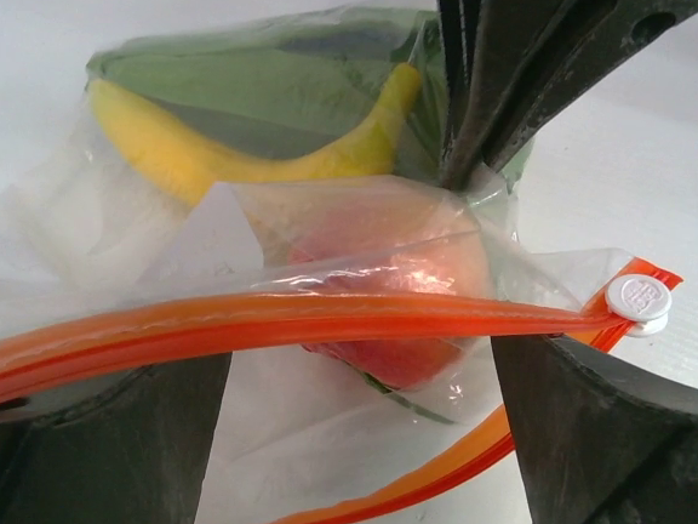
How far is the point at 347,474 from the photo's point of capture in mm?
167

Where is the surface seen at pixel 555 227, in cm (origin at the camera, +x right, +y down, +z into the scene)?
(9.4, -1.6, 21.1)

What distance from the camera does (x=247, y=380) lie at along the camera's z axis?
18.7 centimetres

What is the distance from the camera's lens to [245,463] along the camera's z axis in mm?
172

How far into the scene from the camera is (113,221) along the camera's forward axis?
9.21 inches

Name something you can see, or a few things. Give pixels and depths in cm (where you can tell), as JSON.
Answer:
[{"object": "yellow banana", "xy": [219, 159], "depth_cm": 21.2}, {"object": "red-orange round fruit", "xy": [389, 256]}, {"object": "zip-top bag", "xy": [280, 450], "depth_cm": 17.3}, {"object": "white slider", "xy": [638, 296], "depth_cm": 12.6}]

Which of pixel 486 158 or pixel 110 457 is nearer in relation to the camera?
pixel 110 457

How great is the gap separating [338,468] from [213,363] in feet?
0.219

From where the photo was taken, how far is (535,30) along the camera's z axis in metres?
0.105

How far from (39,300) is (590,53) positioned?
23.3 centimetres

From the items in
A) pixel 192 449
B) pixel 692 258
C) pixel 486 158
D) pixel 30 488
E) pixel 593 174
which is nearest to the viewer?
pixel 30 488

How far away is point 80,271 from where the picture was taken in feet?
0.725

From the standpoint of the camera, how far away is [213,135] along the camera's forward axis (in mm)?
223

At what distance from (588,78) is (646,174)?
13.7 centimetres

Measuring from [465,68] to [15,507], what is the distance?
14.1 centimetres

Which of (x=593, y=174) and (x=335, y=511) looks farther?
(x=593, y=174)

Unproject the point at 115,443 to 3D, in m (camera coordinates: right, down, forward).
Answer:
(-0.040, 0.031, 0.083)

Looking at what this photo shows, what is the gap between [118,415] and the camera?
0.274 feet
